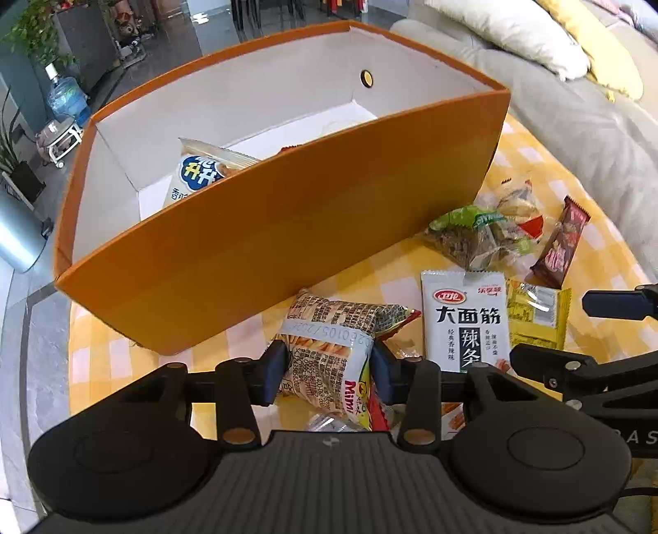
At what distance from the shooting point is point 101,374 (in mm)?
191

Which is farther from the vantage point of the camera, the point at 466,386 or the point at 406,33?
the point at 406,33

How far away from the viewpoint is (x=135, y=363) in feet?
0.64

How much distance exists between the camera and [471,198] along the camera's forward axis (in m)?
0.24

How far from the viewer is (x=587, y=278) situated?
20.6cm

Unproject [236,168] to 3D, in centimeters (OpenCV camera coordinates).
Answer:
(-6.7, -7.7, 20.4)

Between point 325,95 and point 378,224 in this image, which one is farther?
point 325,95

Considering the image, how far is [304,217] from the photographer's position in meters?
0.16

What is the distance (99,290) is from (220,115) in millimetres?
238

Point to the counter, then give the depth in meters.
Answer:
[535,164], 0.280 meters

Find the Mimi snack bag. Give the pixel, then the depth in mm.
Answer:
(329,349), 132 mm

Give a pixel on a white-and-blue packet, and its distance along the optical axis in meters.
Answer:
(197, 176), 0.198 meters

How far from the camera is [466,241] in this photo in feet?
0.65

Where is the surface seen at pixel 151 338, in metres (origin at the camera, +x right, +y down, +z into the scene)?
(-0.113, 0.040, 0.168)

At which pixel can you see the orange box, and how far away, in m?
[267,247], 0.162 m

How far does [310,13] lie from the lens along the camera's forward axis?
6.863 feet

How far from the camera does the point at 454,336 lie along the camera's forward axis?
0.573 ft

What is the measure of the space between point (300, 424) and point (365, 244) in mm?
128

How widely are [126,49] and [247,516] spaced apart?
164.72 inches

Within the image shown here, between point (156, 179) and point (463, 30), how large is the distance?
789 mm

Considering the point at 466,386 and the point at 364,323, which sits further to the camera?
the point at 364,323
